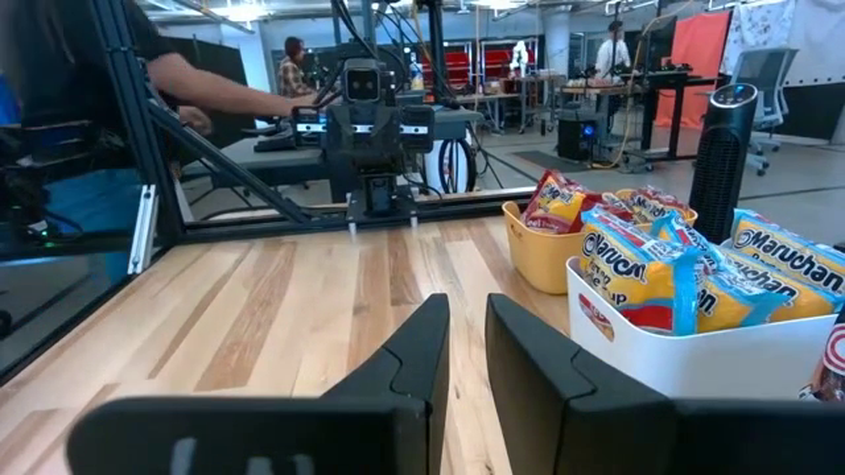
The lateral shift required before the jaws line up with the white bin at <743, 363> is 19.0 centimetres right.
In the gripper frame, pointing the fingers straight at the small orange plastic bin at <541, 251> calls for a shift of 11.5 centimetres right and 12.1 centimetres down.
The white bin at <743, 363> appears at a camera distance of 26.8 centimetres.
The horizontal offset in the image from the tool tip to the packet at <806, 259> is 22.8 centimetres right.
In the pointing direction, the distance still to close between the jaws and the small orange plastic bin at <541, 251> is 34.1 centimetres.
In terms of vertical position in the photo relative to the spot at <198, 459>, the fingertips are further up.
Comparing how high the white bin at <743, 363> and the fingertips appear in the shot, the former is lower.
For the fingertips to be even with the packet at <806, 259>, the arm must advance 15.1 centimetres.
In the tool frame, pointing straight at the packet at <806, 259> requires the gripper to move down.
